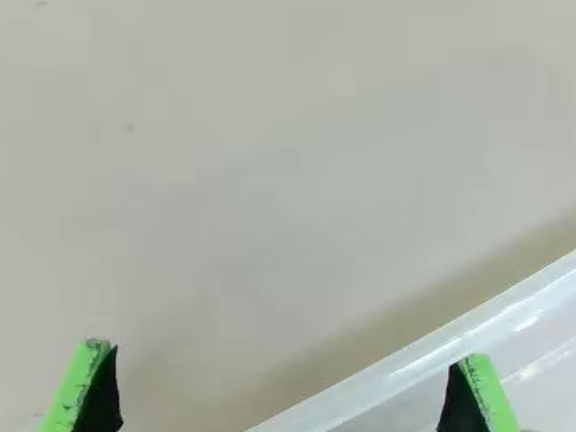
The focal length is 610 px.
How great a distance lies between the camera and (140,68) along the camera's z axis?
25.7 cm

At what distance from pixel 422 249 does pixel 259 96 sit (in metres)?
0.091

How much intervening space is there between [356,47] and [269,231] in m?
0.085

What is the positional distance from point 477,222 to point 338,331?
0.232 feet

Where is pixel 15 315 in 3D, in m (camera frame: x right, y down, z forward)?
(-0.121, 0.045, 0.252)

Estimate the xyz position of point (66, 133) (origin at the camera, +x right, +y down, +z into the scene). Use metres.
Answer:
(-0.098, -0.037, 0.257)

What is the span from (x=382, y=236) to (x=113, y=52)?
0.142 meters

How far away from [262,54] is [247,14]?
0.81 inches

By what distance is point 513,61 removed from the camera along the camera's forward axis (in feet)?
0.793

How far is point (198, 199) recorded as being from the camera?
0.816 feet

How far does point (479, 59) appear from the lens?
9.58 inches

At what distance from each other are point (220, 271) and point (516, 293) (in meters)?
0.120

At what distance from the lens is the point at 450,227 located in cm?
23.8

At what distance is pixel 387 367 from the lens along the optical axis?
23.5cm

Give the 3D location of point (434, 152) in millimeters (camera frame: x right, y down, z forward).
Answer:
(59, -26, 241)

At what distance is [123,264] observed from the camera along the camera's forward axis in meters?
0.249

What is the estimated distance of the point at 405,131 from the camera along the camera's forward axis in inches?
9.58

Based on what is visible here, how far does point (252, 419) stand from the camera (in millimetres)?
238
